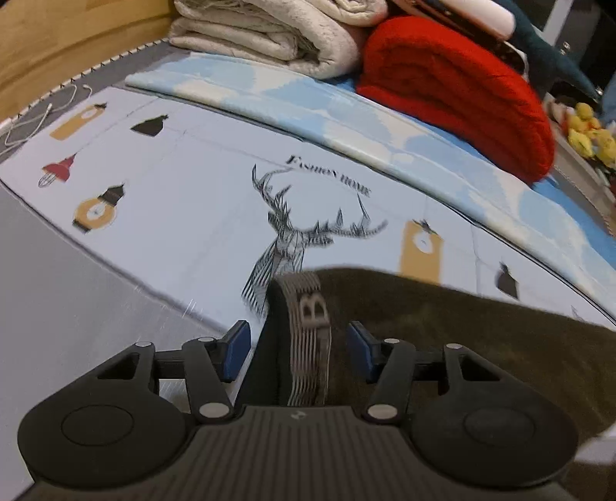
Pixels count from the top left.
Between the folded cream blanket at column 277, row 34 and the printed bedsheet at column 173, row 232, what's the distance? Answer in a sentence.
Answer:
As the crow flies, the folded cream blanket at column 277, row 34 to the printed bedsheet at column 173, row 232 is 55.6 centimeters.
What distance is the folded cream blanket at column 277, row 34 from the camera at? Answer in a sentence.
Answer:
From the lens, the folded cream blanket at column 277, row 34 is about 52.1 centimeters away.
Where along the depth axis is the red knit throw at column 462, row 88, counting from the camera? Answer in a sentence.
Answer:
Looking through the camera, the red knit throw at column 462, row 88 is about 47.5 centimeters away.
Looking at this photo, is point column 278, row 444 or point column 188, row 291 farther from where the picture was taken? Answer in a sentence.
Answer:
Between point column 188, row 291 and point column 278, row 444, the one that lies farther from the camera is point column 188, row 291.
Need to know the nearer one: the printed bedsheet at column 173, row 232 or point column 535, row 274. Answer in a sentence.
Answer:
Of the printed bedsheet at column 173, row 232 and point column 535, row 274, the shallower in depth is the printed bedsheet at column 173, row 232.
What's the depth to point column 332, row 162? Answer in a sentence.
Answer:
Judging by eye, point column 332, row 162 is 41.0 centimeters from the camera.
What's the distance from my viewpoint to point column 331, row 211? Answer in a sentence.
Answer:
The camera is separated from point column 331, row 211 by 35.2 centimeters.
